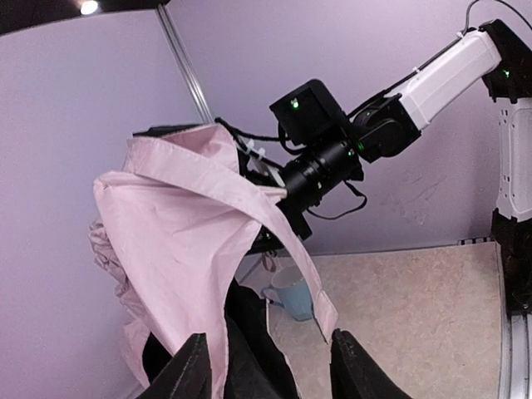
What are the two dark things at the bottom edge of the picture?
Gripper fingers

The pink fabric @ column 174, row 224 right of the gripper?
No.

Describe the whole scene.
A black and white robot arm reaches in from the upper right, with its gripper at a raised piece of pink fabric. Dark fabric hangs below the pink one, and a light blue mug sits on a pale surface behind them. The wall in the background is plain, and two dark gripper fingers show at the bottom edge.

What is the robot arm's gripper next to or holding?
A piece of pink fabric

How far forward of the tool tip is the pink fabric @ column 174, row 224, along the tool axis?
93 millimetres.

